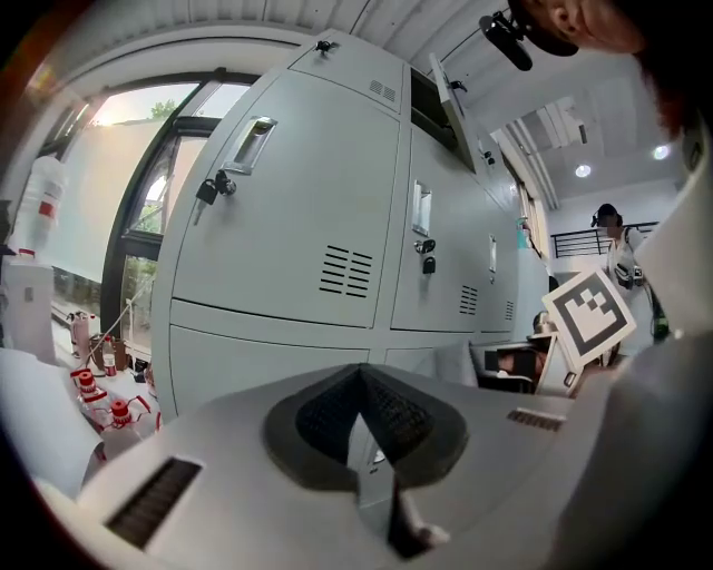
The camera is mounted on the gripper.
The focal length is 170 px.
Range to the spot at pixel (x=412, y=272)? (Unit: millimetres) Roughly 266 mm
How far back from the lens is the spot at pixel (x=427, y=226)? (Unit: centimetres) Roughly 28.1 cm
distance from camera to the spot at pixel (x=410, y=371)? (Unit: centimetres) Roughly 26.2 cm
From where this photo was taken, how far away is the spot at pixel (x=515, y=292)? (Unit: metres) Roughly 0.481 m
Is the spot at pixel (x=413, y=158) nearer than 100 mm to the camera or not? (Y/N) N
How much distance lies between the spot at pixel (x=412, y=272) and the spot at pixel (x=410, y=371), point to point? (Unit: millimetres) Roughly 169 mm
